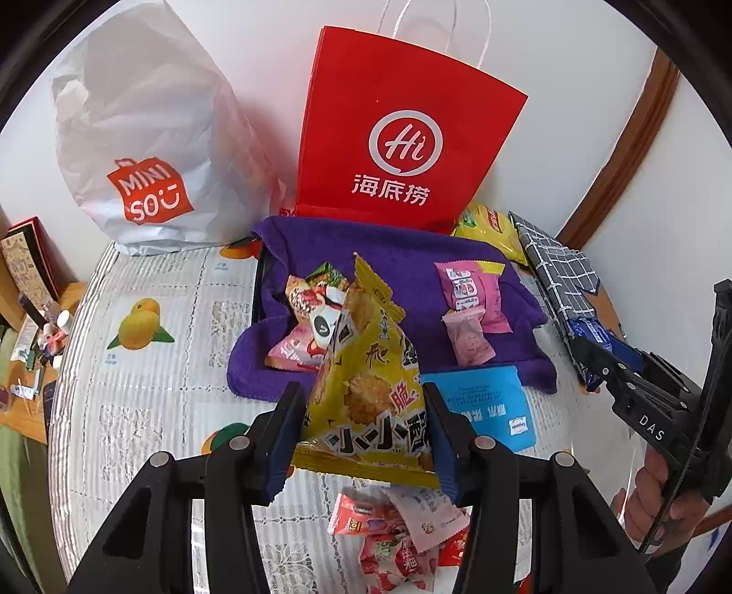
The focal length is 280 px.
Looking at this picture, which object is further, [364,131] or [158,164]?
[364,131]

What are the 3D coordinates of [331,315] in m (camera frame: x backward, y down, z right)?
(-0.213, -0.002, -0.022)

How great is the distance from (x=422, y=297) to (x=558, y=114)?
463 mm

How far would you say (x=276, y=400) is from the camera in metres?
0.234

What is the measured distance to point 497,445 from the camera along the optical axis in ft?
0.230

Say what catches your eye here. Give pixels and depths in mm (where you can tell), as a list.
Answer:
- white Miniso bag (142, 151)
- red paper bag (403, 146): 268 mm
- purple towel (394, 256): 375 mm
- yellow snack bag (366, 389): 85 mm
- blue tissue pack (490, 409): 215 mm

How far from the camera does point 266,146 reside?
0.337 meters

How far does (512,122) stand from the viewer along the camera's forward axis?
0.230m

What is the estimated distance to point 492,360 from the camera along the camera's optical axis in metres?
0.310

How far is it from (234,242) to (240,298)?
0.093 meters

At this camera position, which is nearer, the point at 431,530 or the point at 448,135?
the point at 431,530

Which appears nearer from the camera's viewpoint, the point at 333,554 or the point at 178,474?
the point at 178,474

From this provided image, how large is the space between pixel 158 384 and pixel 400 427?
0.801 feet

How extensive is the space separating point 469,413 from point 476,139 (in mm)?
292

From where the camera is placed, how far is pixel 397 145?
0.873 ft

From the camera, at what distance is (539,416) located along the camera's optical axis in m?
0.292

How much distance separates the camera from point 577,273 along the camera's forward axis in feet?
1.608

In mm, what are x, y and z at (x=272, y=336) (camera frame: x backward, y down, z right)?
(-246, 17, -80)
